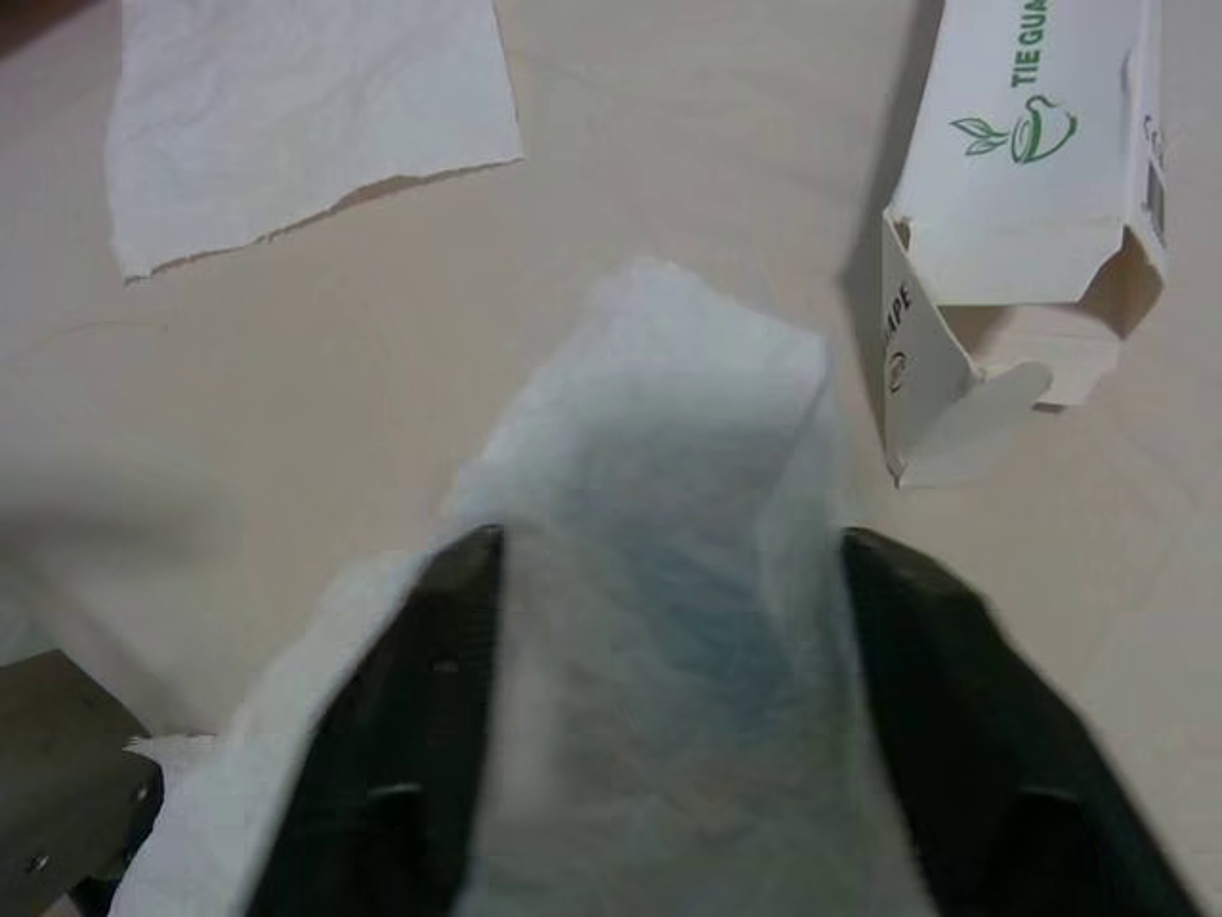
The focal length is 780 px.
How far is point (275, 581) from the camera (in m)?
0.13
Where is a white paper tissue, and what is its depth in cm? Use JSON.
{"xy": [684, 759], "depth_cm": 10.2}
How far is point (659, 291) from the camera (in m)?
0.14
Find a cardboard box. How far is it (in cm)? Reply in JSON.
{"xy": [1024, 256], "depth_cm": 10.7}
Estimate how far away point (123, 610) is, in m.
0.13
